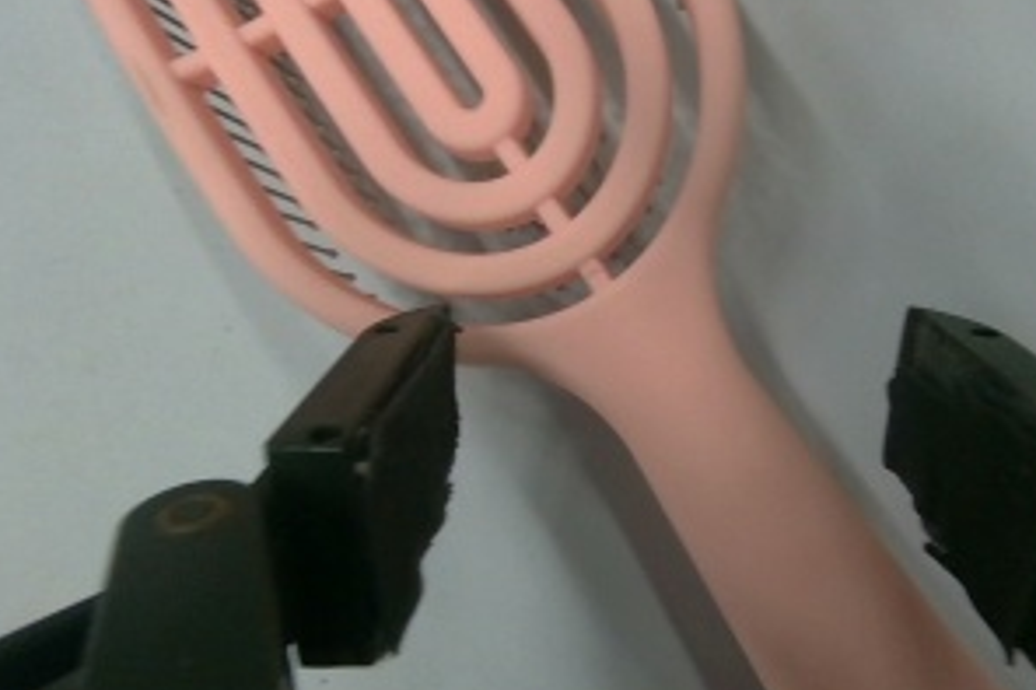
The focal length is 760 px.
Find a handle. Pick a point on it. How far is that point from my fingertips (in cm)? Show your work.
Where the fingertips would meet: pixel (657, 366), depth ≈ 11.2 cm
Handle: pixel (869, 674), depth ≈ 9.3 cm
Forward = object depth - fingertip depth = 9.3 - 11.2 = -1.9 cm
Right of the fingertips ≈ 2.5 cm
Down from the fingertips ≈ 3.7 cm
Distance = √(forward² + right² + down²) = √((-1.9)² + 2.5² + 3.7²) = 4.9 cm
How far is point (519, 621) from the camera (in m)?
0.121
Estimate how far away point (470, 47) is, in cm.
8.7
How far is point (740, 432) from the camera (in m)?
0.098
